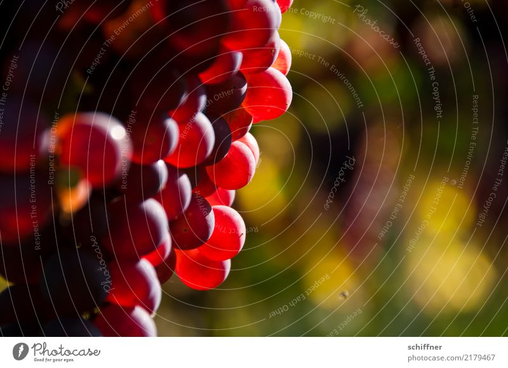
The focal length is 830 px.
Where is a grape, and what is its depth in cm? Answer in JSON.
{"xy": [96, 147], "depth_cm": 16.3}
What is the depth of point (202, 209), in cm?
19.0
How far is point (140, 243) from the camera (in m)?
0.172
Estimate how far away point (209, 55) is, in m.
0.176
